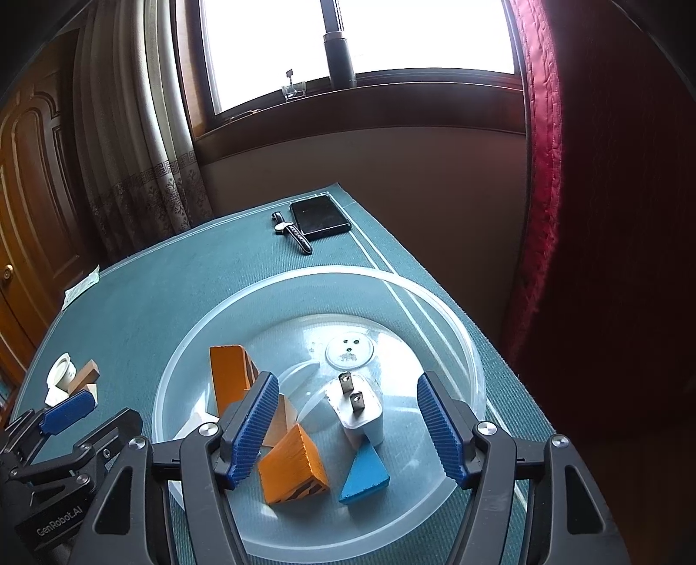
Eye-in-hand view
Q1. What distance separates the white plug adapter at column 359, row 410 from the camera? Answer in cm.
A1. That's 12.4 centimetres.

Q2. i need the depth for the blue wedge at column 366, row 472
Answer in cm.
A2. Approximately 11.1 centimetres.

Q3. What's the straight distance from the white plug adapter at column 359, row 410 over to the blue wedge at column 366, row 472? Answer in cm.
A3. Roughly 3.2 centimetres.

